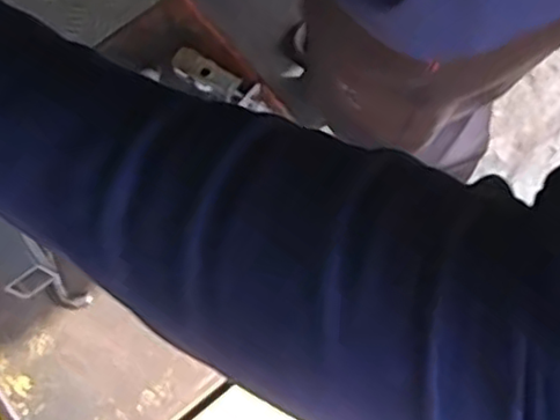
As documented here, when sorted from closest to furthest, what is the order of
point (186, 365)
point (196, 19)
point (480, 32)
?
point (480, 32) → point (186, 365) → point (196, 19)

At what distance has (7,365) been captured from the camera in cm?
78.7

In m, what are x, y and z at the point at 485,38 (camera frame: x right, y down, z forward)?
(0.122, -0.102, 0.438)

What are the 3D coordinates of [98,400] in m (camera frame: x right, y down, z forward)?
(-0.192, 0.202, 0.786)

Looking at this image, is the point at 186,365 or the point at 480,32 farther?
the point at 186,365

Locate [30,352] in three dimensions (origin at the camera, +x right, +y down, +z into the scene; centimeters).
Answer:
(-26.8, 15.2, 79.1)

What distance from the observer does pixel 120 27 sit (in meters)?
0.866

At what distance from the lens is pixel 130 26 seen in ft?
2.845

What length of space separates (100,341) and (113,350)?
18mm

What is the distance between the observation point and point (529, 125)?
1.317 meters

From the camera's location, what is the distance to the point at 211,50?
0.867 meters

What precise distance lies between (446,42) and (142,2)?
0.531 meters

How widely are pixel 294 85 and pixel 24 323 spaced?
697 millimetres

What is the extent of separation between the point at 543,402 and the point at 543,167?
4.027ft

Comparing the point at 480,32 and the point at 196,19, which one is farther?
the point at 196,19

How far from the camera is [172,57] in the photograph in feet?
2.793

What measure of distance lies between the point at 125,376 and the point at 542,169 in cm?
84.0

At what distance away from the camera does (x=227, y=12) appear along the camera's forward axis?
129.8 cm

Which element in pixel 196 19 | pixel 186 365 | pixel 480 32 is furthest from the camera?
pixel 196 19

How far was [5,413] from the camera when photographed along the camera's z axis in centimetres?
77.5

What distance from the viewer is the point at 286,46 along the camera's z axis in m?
1.322

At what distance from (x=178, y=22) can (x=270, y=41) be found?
1.487 feet
